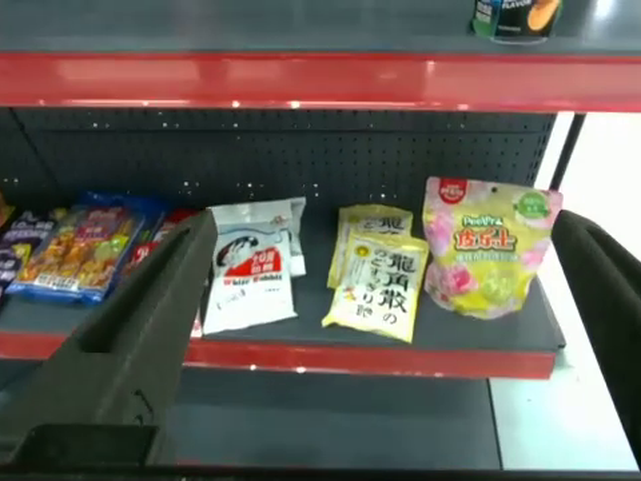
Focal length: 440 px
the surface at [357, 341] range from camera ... 62.8 cm
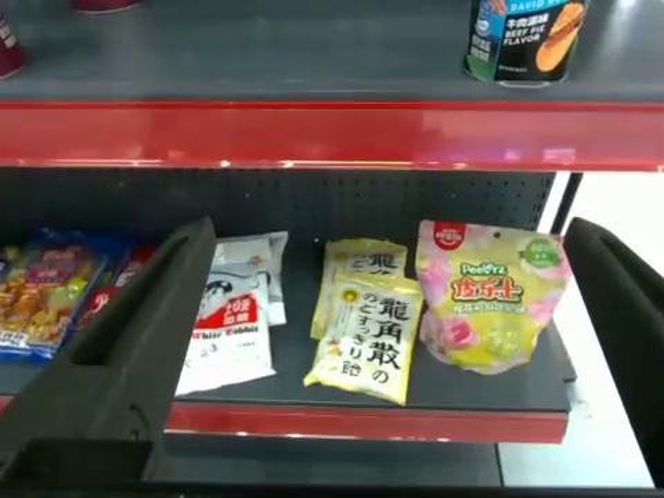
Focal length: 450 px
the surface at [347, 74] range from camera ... 29.1 cm
